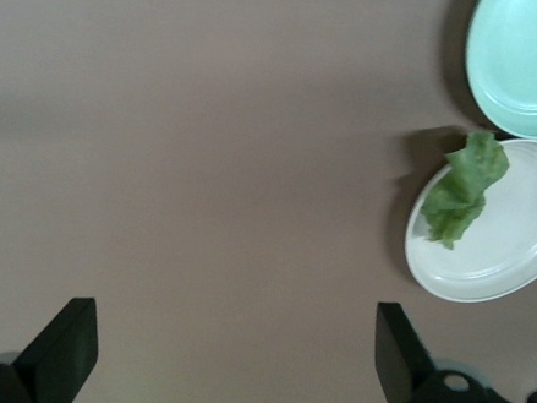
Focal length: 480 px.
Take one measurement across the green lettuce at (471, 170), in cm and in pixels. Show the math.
Physical span: about 12.3 cm
Edges: (431, 237), (493, 134)
Span in pixels = sqrt((493 - 431)^2 + (237 - 134)^2) = 120 px
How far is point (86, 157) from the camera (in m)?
0.42
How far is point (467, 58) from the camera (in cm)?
40.8
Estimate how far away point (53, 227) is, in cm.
44.1
